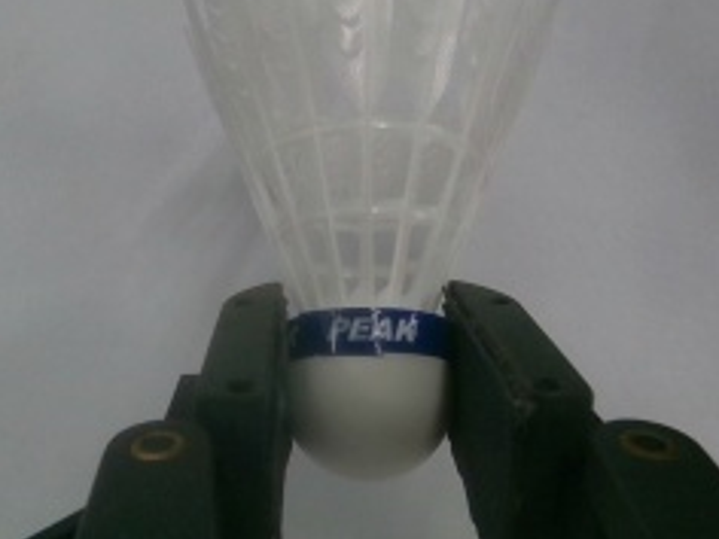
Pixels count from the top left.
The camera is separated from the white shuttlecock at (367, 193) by 0.083 metres.
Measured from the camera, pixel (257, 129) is 0.086 metres away.
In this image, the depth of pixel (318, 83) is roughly 0.083 metres.
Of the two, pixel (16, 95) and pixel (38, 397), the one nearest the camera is pixel (38, 397).
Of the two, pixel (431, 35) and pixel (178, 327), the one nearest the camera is pixel (431, 35).
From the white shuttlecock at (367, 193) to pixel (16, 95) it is 0.099 metres.
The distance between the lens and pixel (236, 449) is 0.071 metres.
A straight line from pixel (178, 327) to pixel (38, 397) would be 0.030 metres long.
